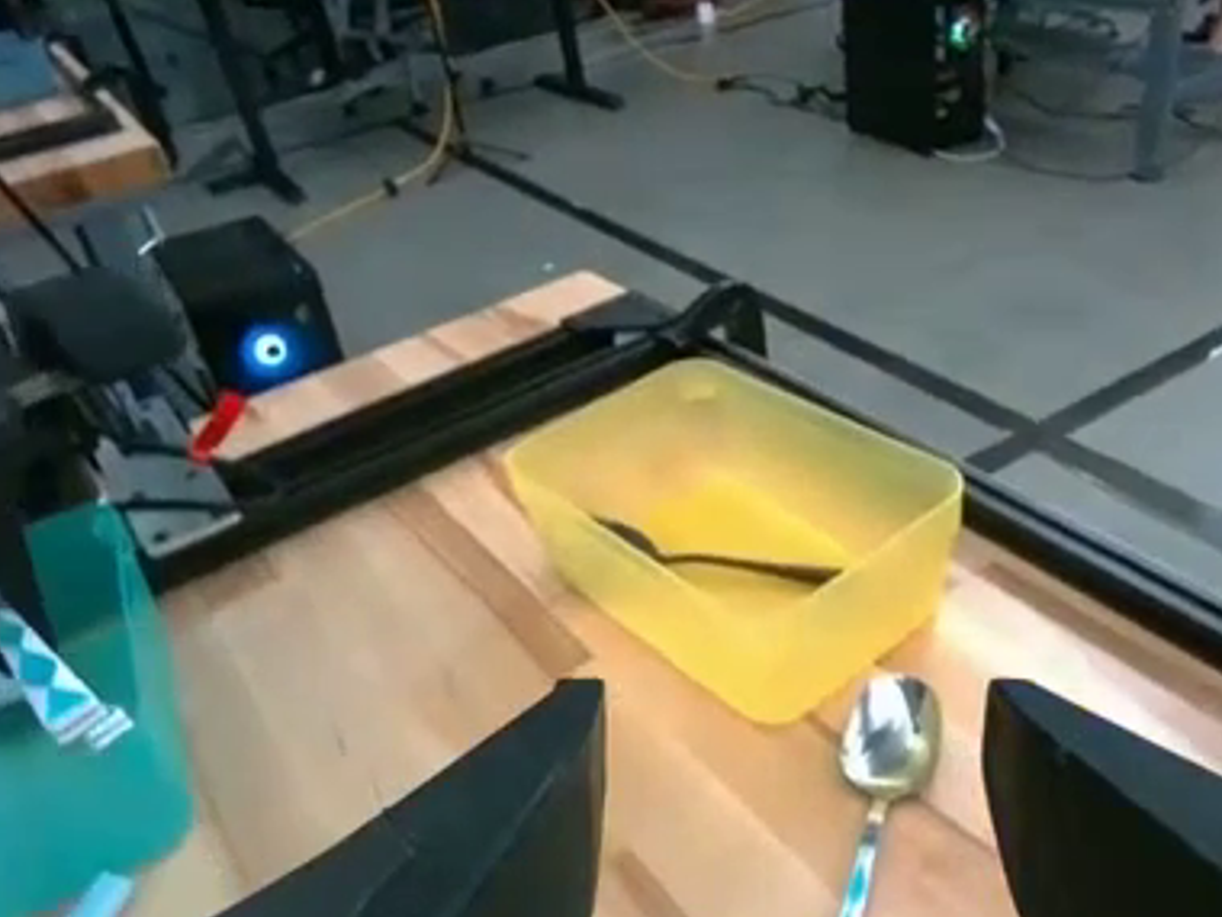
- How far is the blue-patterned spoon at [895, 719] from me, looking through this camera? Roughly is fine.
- roughly 395 mm
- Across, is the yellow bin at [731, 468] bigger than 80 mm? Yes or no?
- yes
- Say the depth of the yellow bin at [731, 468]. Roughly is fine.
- roughly 563 mm
